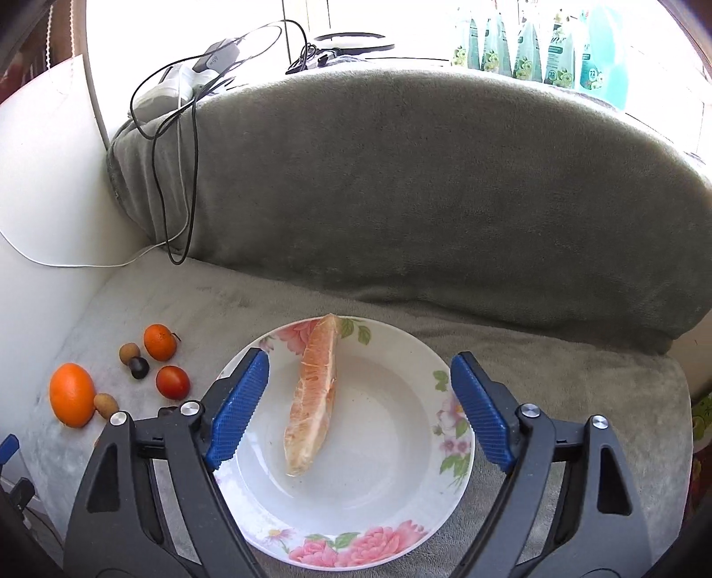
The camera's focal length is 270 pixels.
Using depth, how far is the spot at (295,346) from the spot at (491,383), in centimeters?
Looks like 15.1 centimeters.

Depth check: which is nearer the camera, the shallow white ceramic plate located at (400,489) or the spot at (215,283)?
That would be the shallow white ceramic plate located at (400,489).

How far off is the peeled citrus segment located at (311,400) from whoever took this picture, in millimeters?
Roughly 162 millimeters.

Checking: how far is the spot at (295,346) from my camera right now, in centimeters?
20.0 centimeters.

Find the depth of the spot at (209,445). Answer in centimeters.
Around 5.8 centimeters.

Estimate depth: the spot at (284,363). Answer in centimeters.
Roughly 19.5 centimeters from the viewpoint.

